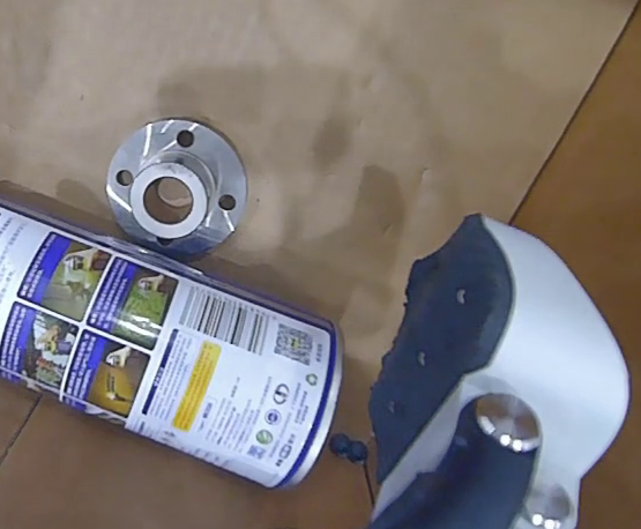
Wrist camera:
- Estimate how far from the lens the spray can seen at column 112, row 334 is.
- The camera is 17.4 cm from the spray can seen at column 112, row 334.
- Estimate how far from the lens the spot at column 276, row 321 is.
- The camera is 19.9 cm from the spot at column 276, row 321.
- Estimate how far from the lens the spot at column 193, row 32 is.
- The camera is 19.5 cm from the spot at column 193, row 32.
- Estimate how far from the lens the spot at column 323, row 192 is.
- The camera is 22.3 cm from the spot at column 323, row 192.
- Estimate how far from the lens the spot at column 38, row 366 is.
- The camera is 17.3 cm from the spot at column 38, row 366.
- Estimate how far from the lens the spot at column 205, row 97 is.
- The camera is 20.4 cm from the spot at column 205, row 97.
